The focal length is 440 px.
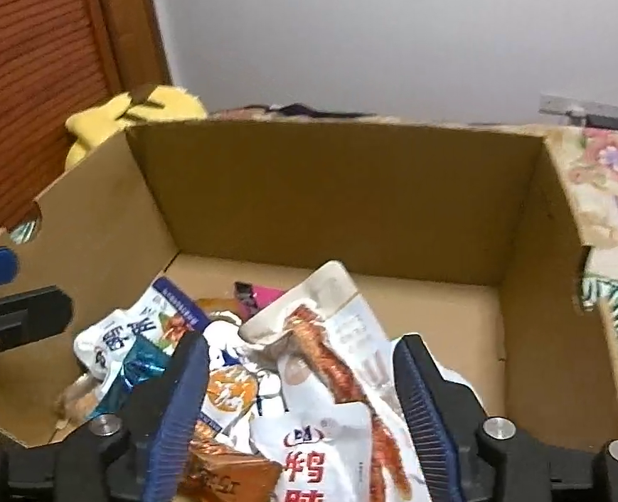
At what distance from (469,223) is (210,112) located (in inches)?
82.74

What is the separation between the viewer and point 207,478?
19.4cm

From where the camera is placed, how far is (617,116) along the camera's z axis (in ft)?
5.062

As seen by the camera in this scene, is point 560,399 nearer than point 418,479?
Yes

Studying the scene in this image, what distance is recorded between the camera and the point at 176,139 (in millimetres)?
307

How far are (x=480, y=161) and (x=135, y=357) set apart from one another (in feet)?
0.798

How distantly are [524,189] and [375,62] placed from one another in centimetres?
170.7

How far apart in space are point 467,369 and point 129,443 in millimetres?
235

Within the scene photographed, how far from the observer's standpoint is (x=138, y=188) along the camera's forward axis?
327 millimetres

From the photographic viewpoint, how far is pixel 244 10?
1.750 metres

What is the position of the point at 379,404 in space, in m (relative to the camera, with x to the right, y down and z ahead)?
(0.036, 0.079, 0.213)

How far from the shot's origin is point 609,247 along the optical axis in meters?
0.688

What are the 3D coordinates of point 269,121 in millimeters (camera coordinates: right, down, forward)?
(-26, -85, 278)

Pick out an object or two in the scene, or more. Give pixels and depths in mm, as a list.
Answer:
- brown-orange candy packet (227,481): 191 mm
- box (348,183): 291 mm

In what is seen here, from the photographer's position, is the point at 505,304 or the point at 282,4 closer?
the point at 505,304

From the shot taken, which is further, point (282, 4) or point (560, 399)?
point (282, 4)

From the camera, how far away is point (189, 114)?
3.339 feet

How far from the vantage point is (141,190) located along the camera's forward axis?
331 millimetres
